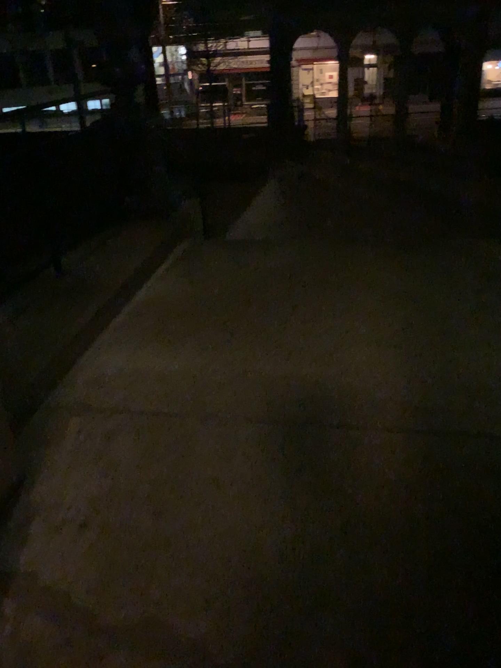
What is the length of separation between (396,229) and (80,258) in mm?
2565

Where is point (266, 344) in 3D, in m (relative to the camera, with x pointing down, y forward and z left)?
(0.10, 2.99, -0.09)

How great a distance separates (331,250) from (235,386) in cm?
196

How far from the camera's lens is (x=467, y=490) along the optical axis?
195cm

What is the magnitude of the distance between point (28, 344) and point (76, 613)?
4.62ft

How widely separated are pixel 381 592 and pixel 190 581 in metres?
0.57

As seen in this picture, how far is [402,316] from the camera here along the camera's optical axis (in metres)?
3.19

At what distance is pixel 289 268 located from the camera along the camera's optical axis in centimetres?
395

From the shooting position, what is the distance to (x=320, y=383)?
2629 mm

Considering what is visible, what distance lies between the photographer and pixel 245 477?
2.09m

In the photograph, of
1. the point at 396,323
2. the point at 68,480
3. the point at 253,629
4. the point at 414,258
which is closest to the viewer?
the point at 253,629

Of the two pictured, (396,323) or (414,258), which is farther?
(414,258)

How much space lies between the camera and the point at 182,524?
1897 millimetres

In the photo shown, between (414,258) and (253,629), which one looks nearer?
(253,629)

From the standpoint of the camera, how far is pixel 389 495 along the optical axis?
1.96 meters

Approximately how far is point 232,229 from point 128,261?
1.30 metres

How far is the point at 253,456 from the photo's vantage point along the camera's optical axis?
2193mm

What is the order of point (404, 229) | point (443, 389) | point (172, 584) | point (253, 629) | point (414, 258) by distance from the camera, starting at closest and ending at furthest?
1. point (253, 629)
2. point (172, 584)
3. point (443, 389)
4. point (414, 258)
5. point (404, 229)

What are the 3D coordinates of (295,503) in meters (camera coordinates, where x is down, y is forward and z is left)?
(0.62, 1.96, -0.16)

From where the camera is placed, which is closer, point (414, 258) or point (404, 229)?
point (414, 258)

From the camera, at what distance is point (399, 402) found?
2453 mm

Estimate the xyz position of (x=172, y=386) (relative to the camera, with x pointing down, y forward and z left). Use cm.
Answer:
(29, 268, 37)

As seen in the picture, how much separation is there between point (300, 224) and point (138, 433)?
3.07 metres
